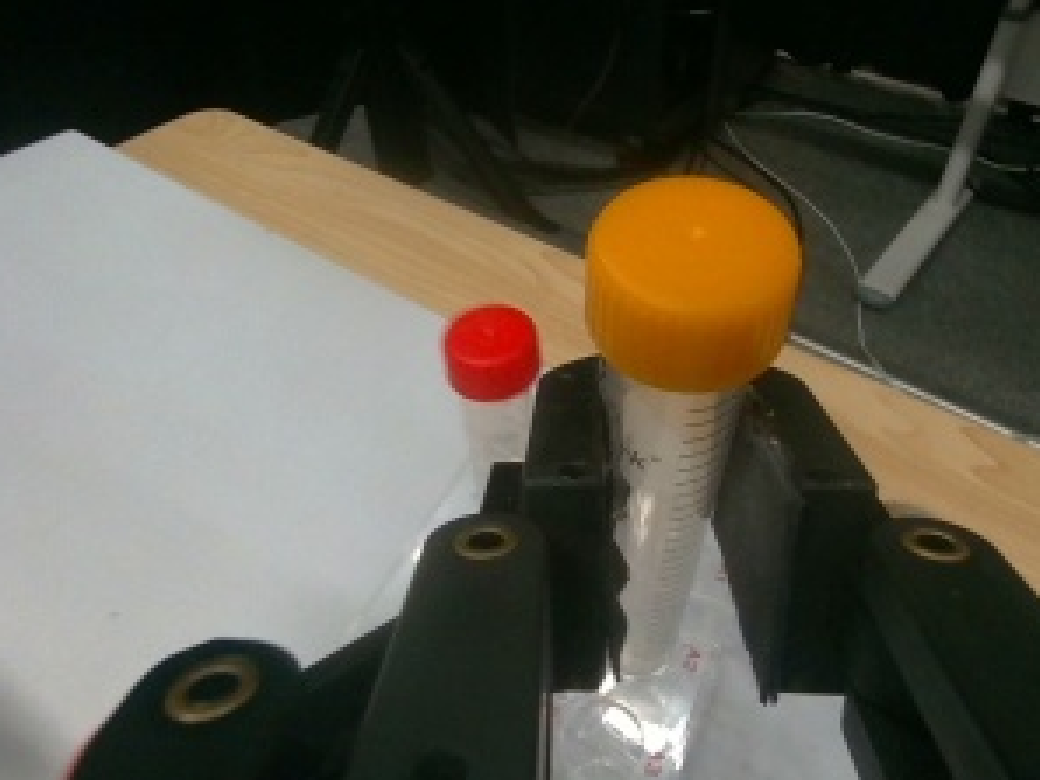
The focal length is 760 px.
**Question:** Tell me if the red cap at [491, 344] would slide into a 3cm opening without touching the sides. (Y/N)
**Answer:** Y.

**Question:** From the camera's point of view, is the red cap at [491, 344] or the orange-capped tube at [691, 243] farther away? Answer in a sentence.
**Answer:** The farther one is the red cap.

